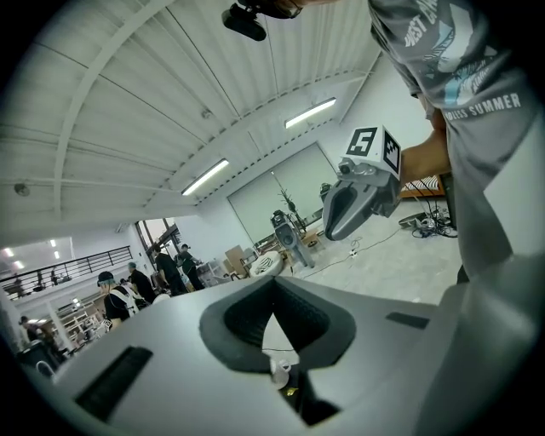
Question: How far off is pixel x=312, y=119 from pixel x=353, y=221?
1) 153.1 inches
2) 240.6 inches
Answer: 1

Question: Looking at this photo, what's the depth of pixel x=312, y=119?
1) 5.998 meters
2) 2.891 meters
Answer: 2

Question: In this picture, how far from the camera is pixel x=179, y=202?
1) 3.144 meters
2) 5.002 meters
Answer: 1

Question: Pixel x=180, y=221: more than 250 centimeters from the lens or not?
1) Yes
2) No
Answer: 1

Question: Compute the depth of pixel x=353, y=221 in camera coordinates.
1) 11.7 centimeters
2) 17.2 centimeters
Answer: 2

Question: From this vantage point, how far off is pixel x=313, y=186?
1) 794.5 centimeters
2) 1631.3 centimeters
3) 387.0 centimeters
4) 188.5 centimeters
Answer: 3

